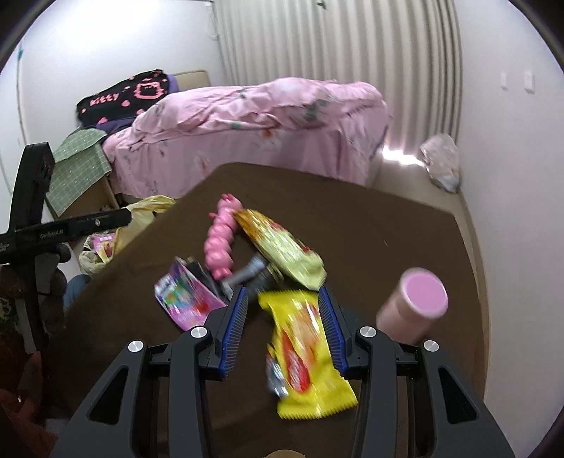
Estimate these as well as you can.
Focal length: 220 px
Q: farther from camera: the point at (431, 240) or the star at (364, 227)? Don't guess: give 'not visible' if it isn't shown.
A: not visible
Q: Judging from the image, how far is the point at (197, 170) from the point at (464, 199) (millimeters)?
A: 1661
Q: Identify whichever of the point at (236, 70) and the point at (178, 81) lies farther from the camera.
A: point at (236, 70)
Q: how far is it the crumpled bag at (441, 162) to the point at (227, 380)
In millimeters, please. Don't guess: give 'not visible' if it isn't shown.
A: 1819
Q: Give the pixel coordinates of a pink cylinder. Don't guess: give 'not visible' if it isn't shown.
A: (412, 307)
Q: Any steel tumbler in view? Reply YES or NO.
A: NO.
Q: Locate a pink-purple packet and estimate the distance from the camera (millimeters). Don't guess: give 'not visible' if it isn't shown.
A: (183, 299), 216 mm
